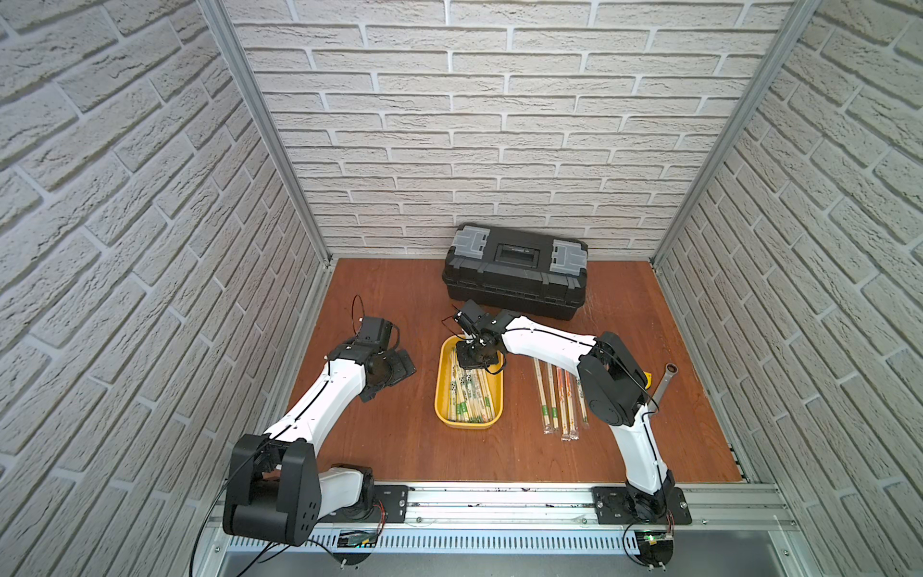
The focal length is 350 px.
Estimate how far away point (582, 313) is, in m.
1.091
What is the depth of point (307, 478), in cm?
42.0
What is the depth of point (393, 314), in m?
1.082
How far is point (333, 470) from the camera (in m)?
0.636
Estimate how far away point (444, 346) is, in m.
0.938
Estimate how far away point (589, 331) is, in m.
1.048
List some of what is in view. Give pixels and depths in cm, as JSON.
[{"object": "aluminium base rail", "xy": [371, 530], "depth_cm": 73.9}]
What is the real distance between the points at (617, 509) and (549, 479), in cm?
14.9
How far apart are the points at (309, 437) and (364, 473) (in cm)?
26.5
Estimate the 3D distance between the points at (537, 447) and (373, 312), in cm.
61.3
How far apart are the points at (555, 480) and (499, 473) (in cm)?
12.9
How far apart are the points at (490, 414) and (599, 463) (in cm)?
27.8
